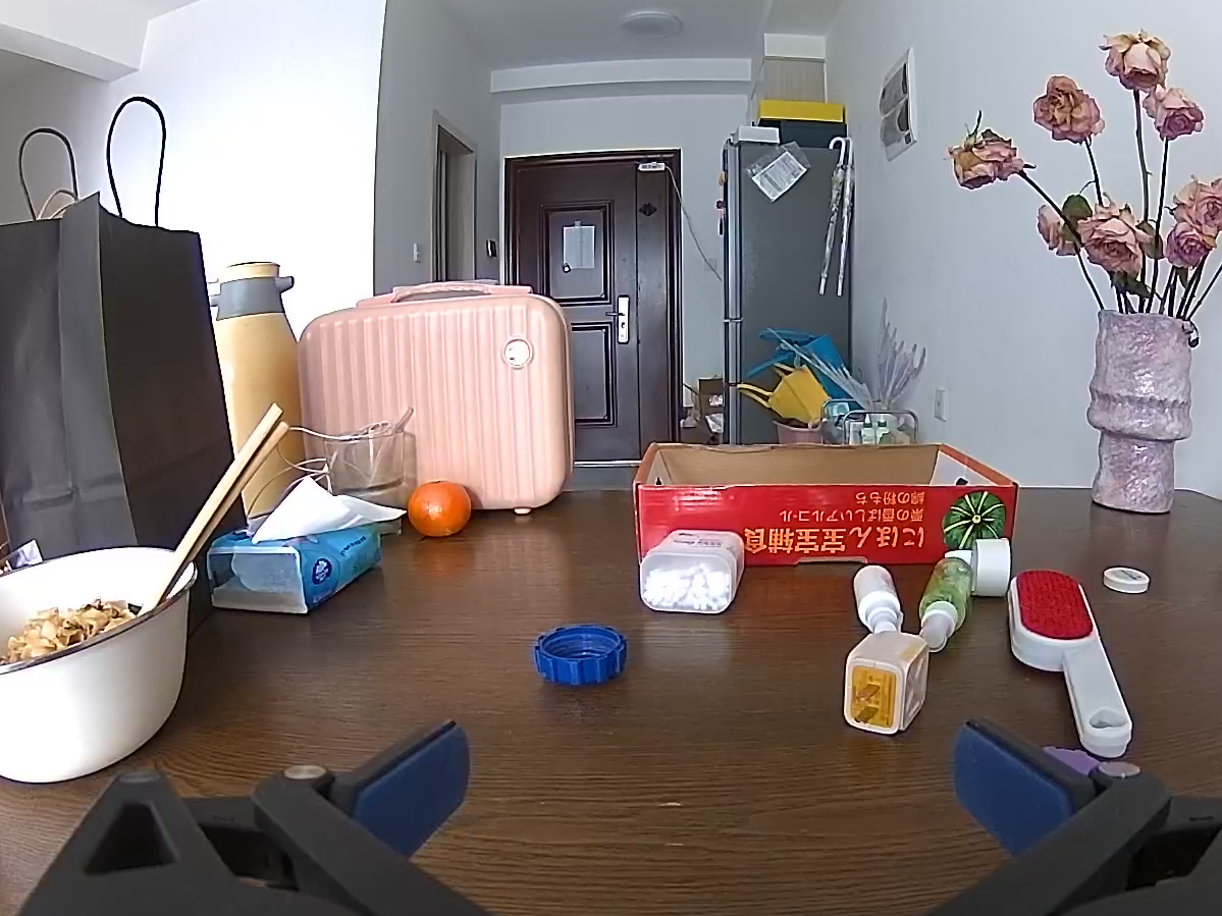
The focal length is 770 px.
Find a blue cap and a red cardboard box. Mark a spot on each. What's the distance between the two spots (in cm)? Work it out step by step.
Blue cap: at (581, 655), depth ≈ 44.3 cm
Red cardboard box: at (826, 513), depth ≈ 61.8 cm
Gap across the image ≈ 19.2 cm
Depth gap = 61.8 - 44.3 = 17.5 cm
Total distance = sqrt(gap across the image^2 + depth gap^2) = sqrt(19.2^2 + 17.5^2) = 26.0 cm
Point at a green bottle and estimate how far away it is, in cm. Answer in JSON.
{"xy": [945, 594], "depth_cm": 49.0}
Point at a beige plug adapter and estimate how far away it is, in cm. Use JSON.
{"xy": [884, 683], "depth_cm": 36.4}
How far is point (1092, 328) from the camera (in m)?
1.284
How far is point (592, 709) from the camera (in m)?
0.399
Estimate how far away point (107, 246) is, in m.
0.360
